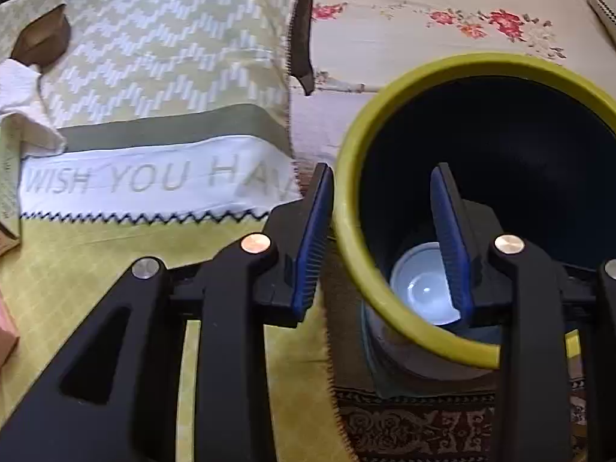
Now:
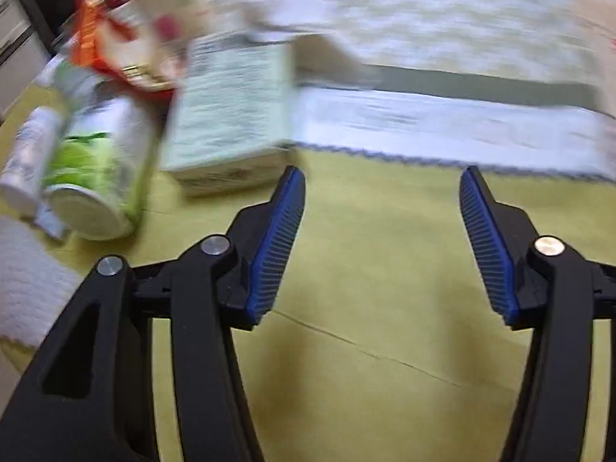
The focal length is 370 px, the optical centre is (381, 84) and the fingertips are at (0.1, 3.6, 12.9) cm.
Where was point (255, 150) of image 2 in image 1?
out of view
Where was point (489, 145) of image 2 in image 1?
[141, 194]
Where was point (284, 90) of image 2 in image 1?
out of view
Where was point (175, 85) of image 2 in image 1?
out of view
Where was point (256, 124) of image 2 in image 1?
out of view
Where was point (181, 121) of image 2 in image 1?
out of view
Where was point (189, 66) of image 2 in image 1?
out of view
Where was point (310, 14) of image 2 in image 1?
[16, 93]
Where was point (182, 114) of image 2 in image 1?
out of view
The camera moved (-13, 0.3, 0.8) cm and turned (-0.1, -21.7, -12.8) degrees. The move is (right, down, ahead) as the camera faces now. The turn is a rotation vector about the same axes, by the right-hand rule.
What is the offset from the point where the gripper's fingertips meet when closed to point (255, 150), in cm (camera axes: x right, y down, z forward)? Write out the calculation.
Same point in image 1: out of view, so can't triangulate
Depth by eye ≈ 17.0 cm
Right of the camera ≈ -6.1 cm
Down from the camera ≈ 3.2 cm
From the fingertips = (right, down, depth) - fingertips = (-6.1, 3.2, 17.0) - (0.1, 3.6, 12.9) = (-6.2, -0.4, 4.1) cm
Between the fingers? no
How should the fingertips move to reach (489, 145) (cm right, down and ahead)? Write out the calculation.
Same point in image 1: (141, 194)
Lens distortion: too large to triangulate
Depth by eye ≈ 19.2 cm
Right of the camera ≈ 5.8 cm
Down from the camera ≈ 3.3 cm
From the fingertips = (right, down, depth) - fingertips = (5.8, 3.3, 19.2) - (0.1, 3.6, 12.9) = (5.7, -0.3, 6.3) cm
Between the fingers? no
